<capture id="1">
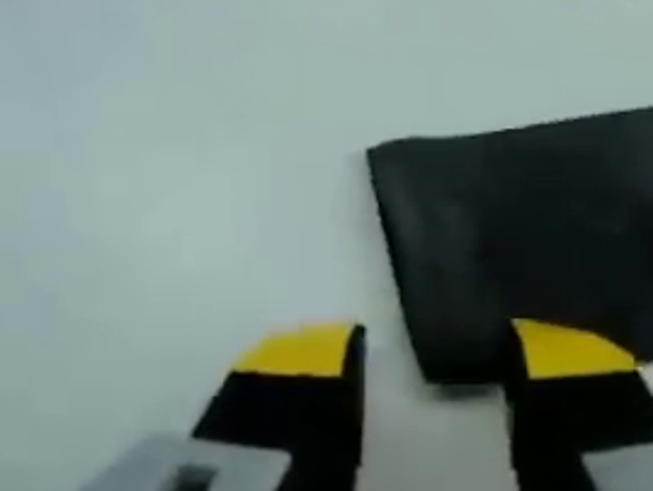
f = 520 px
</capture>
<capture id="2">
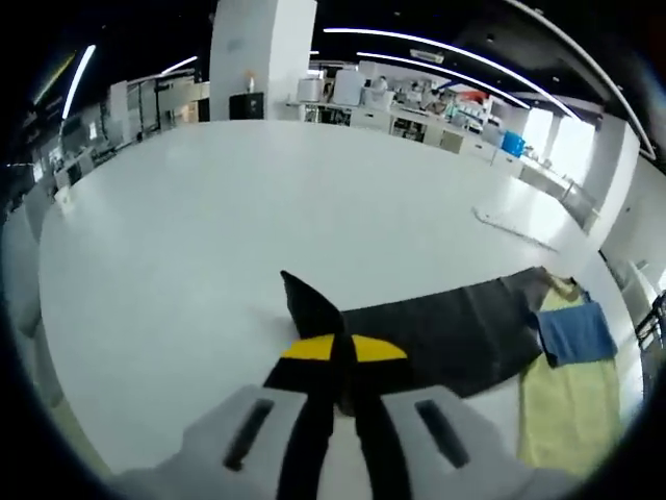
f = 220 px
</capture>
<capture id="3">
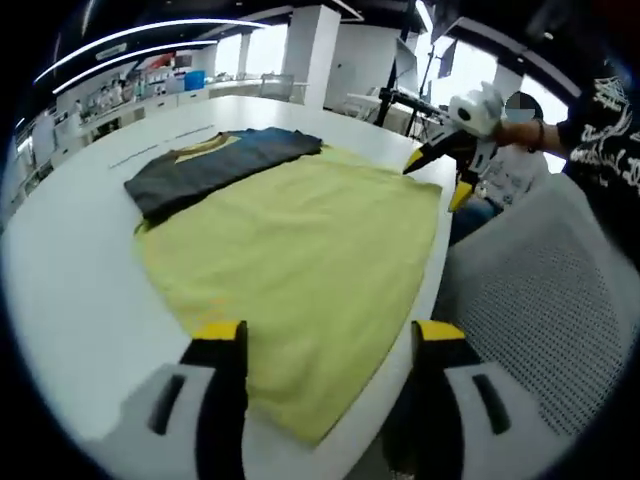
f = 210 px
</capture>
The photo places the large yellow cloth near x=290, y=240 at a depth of 191 mm.
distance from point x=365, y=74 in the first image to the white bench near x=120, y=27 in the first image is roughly 152 mm
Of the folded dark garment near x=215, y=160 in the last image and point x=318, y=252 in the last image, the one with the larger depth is the folded dark garment near x=215, y=160 in the last image.
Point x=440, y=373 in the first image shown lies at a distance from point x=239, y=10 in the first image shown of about 206 mm.
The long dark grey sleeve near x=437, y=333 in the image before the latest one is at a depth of 194 mm.
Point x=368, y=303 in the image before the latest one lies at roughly 219 mm from the camera.
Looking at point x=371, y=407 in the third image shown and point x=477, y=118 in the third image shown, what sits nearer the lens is point x=371, y=407 in the third image shown.
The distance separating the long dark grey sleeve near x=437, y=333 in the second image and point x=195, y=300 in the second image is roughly 252 mm.
